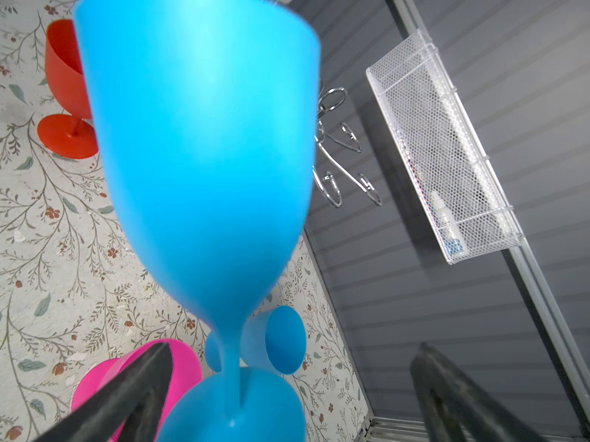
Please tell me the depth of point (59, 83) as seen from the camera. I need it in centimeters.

28.4 centimeters

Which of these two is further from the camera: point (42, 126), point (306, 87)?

point (42, 126)

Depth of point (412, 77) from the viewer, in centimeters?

44.0 centimeters

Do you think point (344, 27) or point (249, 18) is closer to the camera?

point (249, 18)

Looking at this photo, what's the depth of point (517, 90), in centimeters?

45.0 centimeters

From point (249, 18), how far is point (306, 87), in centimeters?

2.6 centimeters

